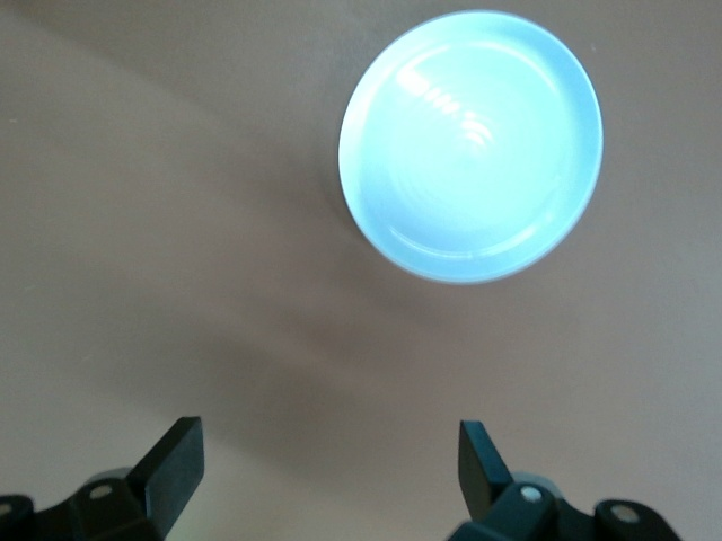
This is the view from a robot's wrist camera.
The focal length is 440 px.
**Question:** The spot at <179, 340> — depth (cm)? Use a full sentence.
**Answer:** In this image, the depth of the spot at <179, 340> is roughly 36.5 cm.

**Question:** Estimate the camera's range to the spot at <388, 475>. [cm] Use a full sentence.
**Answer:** Looking through the camera, the spot at <388, 475> is about 40.1 cm away.

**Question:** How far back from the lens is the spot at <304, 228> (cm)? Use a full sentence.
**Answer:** Relative to the camera, the spot at <304, 228> sits at a depth of 33.3 cm.

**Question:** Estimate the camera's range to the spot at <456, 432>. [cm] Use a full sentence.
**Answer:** In camera coordinates, the spot at <456, 432> has a depth of 38.5 cm.

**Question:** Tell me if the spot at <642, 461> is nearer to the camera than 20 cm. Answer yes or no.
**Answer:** No.

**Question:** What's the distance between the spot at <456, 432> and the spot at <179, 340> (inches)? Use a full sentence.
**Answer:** Taking depth into account, the spot at <456, 432> and the spot at <179, 340> are 9.9 in apart.

